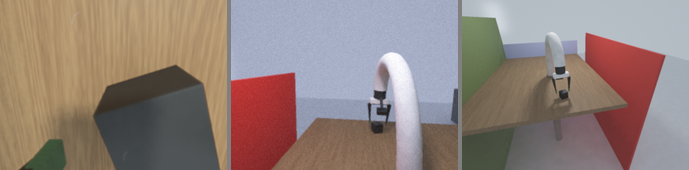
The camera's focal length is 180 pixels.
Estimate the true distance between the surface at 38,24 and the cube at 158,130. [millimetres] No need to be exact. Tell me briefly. 91 millimetres
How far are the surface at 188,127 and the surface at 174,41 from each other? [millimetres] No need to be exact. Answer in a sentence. The distance is about 56 millimetres.
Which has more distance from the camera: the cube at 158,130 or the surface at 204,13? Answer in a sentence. The surface at 204,13 is the farther one.
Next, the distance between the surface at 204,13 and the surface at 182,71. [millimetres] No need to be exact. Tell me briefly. About 38 millimetres apart.
